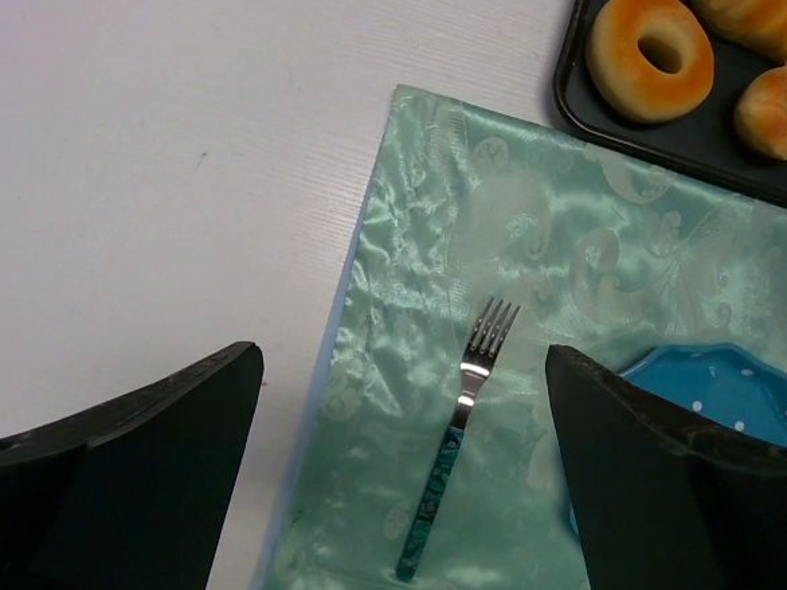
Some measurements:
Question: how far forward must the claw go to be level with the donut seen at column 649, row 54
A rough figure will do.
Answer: 30 centimeters

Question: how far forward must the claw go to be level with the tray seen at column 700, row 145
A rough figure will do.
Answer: 27 centimeters

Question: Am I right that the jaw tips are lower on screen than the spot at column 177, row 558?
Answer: no

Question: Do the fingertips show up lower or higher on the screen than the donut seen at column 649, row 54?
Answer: lower

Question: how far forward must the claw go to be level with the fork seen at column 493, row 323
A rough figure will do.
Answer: 15 centimeters

